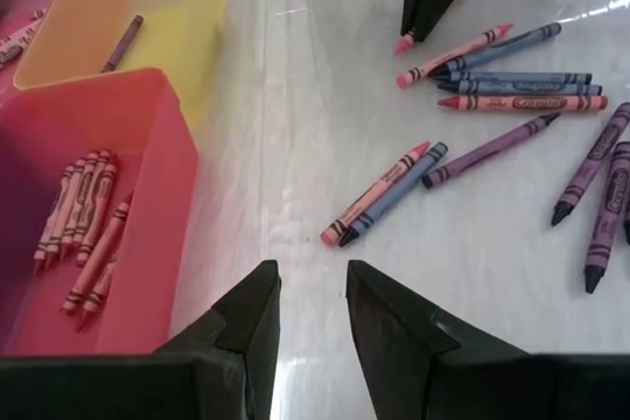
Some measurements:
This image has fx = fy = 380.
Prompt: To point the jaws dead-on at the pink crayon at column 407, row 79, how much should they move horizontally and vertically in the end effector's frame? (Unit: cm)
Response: 8.2 centimeters to the right / 5.4 centimeters up

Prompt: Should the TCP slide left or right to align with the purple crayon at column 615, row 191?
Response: right

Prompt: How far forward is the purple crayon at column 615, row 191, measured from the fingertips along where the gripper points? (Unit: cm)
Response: 9.2 centimeters

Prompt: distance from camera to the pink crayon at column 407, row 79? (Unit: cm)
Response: 26.8 centimeters

